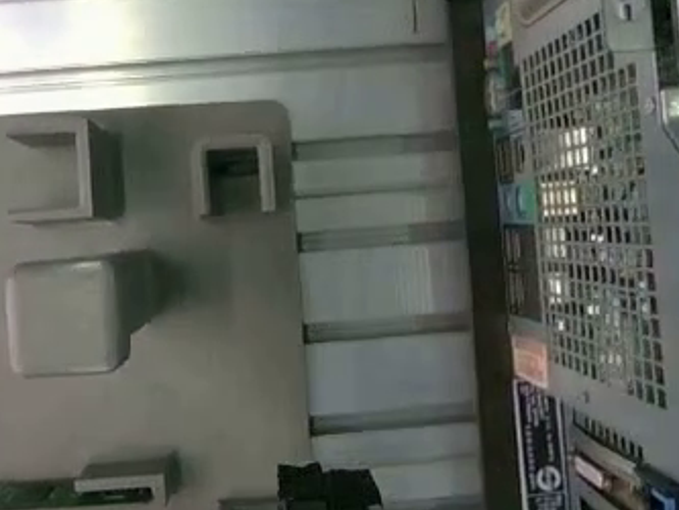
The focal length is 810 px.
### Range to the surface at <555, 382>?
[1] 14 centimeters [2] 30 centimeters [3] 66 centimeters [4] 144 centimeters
[2]

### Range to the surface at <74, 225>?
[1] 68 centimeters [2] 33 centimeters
[2]

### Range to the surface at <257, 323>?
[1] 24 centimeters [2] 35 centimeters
[2]

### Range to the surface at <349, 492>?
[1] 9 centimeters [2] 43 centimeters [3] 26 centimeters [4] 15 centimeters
[4]

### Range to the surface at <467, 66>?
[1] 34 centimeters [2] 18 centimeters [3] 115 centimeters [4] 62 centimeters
[1]

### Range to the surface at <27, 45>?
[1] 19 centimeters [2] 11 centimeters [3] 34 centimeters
[3]

